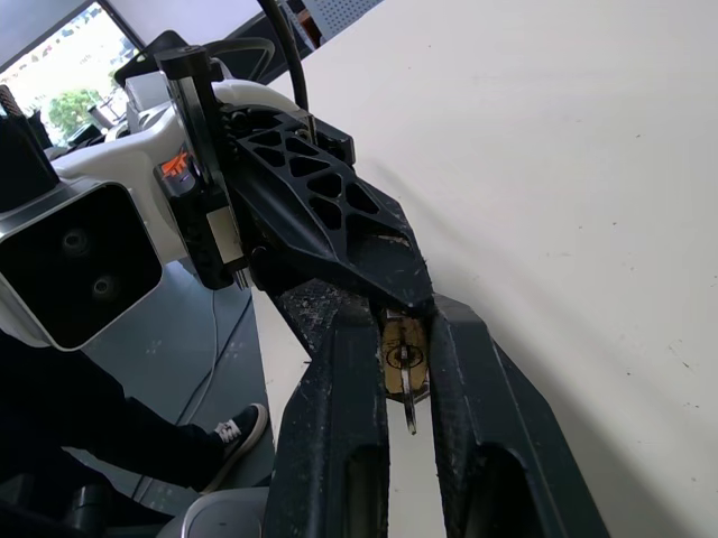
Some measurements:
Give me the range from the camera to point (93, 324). About 0.140m
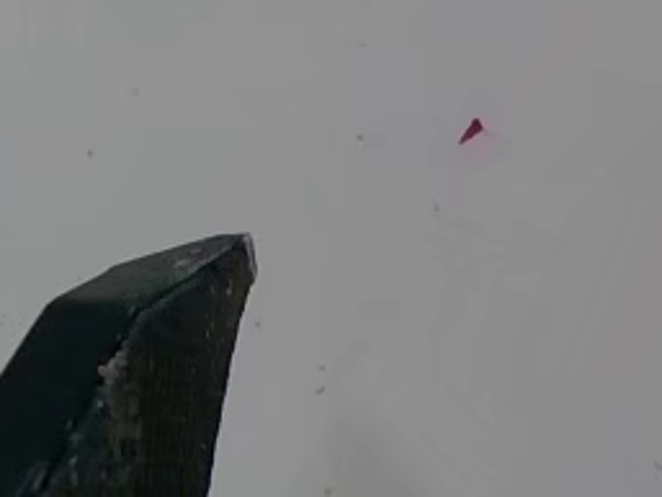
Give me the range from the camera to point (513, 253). About 0.181m
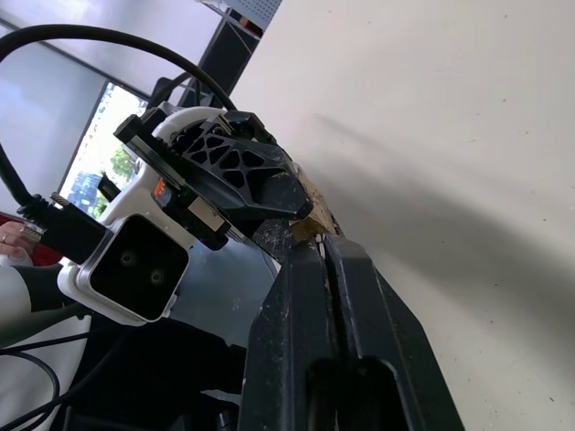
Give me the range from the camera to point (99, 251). About 0.162m
